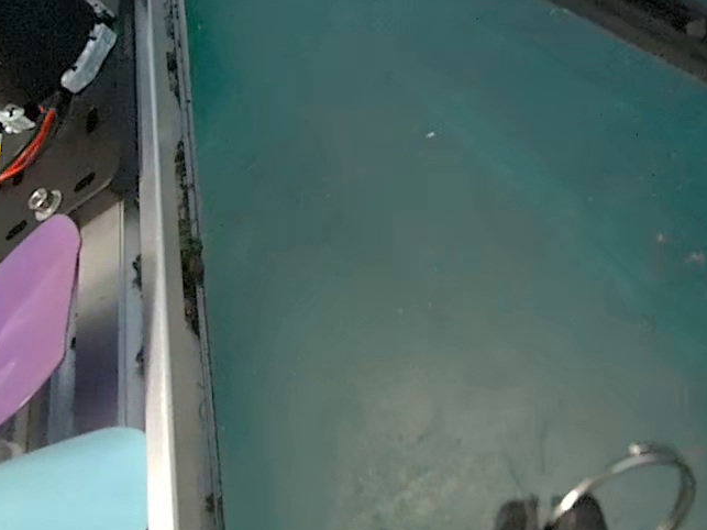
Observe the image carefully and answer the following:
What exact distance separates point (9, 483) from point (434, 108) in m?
0.170

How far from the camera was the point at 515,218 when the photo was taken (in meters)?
0.223

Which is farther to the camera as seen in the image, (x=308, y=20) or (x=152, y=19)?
(x=152, y=19)

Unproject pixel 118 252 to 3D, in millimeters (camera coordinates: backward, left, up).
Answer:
(-331, 88, 9)

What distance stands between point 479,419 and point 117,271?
17.6 cm

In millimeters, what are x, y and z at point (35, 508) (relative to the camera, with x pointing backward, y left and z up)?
(-270, 89, -64)

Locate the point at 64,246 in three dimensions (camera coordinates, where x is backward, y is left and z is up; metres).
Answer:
(-0.301, 0.098, 0.010)

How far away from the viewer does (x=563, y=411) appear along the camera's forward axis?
0.191m

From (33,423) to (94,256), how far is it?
6.2cm

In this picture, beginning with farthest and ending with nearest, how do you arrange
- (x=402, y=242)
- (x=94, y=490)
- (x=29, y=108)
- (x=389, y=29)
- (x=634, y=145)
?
(x=29, y=108) → (x=389, y=29) → (x=94, y=490) → (x=402, y=242) → (x=634, y=145)

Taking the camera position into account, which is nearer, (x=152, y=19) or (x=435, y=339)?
(x=435, y=339)

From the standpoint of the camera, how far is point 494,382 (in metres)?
0.207

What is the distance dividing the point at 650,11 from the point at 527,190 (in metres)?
0.114

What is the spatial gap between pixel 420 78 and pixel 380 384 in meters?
0.106

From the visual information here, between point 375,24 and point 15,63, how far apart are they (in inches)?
6.56

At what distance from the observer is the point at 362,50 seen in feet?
0.981

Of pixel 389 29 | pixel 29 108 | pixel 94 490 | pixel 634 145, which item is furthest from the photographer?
pixel 29 108

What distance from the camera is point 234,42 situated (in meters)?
0.356

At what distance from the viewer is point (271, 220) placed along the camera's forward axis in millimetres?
288

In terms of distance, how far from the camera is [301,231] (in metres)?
0.275

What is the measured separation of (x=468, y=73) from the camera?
0.258 metres

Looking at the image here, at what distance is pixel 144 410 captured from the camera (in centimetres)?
28.5

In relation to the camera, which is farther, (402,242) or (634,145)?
(402,242)
